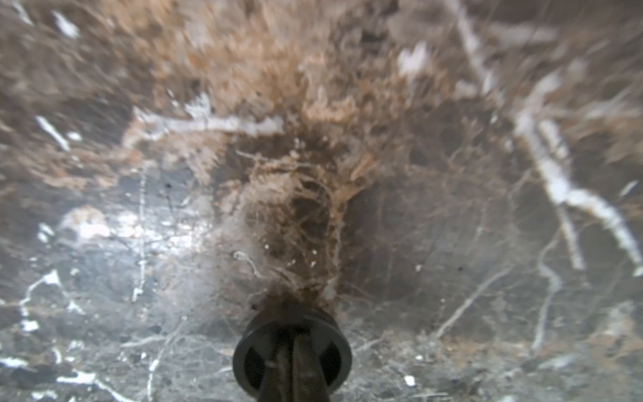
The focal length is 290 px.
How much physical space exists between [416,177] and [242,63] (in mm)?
62

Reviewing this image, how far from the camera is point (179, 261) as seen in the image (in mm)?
93

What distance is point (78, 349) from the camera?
9.9 cm

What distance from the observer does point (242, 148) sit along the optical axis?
0.276 feet

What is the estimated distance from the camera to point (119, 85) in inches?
2.89

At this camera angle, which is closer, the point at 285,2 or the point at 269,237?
the point at 285,2

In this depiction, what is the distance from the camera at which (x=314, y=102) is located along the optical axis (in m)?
0.083

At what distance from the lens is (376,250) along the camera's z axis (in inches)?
4.04

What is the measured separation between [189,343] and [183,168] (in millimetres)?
62

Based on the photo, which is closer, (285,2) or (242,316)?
(285,2)

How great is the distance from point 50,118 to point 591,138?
0.536 feet

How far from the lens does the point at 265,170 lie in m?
0.088

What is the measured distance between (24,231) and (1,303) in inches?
1.12

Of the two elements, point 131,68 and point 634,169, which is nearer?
point 131,68

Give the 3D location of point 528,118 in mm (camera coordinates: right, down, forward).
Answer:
(63, -24, 95)

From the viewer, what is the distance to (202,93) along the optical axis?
0.077m

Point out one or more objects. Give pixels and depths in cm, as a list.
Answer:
- round black plug [252,360]: 9.5 cm

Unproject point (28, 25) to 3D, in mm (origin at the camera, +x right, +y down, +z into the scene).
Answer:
(-76, -42, 66)
